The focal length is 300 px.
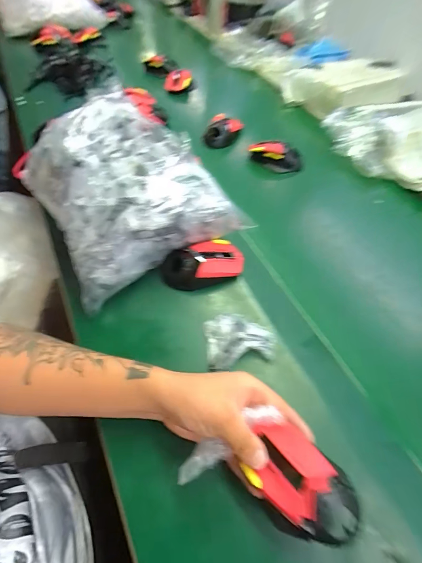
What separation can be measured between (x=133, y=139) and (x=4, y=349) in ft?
1.224

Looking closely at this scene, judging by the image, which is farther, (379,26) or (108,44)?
(108,44)

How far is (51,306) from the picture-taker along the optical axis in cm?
62.9

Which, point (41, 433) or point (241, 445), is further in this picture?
point (41, 433)

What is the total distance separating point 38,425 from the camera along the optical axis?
16.37 inches

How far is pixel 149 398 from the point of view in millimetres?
302

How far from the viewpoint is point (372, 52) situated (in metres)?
0.876

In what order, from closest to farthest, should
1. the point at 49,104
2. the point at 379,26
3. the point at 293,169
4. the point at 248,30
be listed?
the point at 293,169 < the point at 49,104 < the point at 379,26 < the point at 248,30

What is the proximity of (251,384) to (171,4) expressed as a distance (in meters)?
1.521

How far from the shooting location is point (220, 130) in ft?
2.212

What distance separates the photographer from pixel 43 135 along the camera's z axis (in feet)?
1.477

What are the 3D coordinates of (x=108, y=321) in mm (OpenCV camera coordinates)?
(-146, 57, 432)

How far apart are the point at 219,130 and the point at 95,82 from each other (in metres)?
0.405

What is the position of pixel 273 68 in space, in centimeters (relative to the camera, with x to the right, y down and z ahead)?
(18.2, -62.3, 88.6)

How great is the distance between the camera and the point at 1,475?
296 millimetres

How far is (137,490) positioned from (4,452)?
148 millimetres

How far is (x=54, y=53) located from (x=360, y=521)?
3.900 feet

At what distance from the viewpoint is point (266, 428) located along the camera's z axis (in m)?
0.300

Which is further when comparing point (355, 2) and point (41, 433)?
point (355, 2)

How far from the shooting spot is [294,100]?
0.785 meters

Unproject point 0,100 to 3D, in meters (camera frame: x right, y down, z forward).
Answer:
(-0.586, -0.504, 0.844)

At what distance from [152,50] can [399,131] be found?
0.894 metres

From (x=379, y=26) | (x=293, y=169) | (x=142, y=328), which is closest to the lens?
(x=142, y=328)
